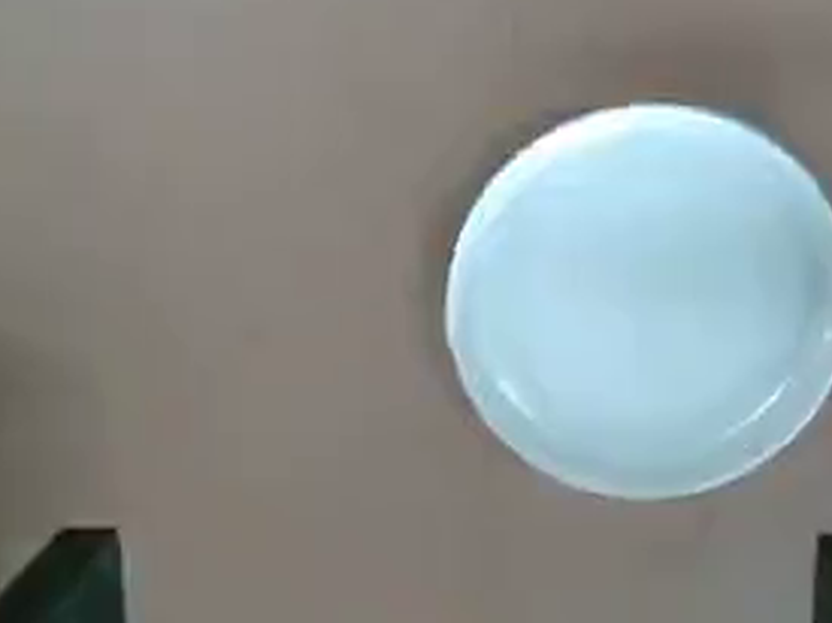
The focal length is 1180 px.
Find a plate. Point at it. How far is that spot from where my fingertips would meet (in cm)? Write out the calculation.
Where the fingertips would meet: at (475, 551), depth ~ 15.6 cm
Plate: at (648, 288), depth ~ 54.3 cm
Forward = object depth - fingertip depth = 54.3 - 15.6 = 38.7 cm
Right of the fingertips ~ 5.9 cm
Down from the fingertips ~ 0.4 cm
Straight-line distance = sqrt(forward**2 + right**2 + down**2) = sqrt(38.7**2 + 5.9**2 + 0.4**2) = 39.1 cm
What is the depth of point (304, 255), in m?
0.55
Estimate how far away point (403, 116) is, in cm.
53.5
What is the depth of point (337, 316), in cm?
55.2
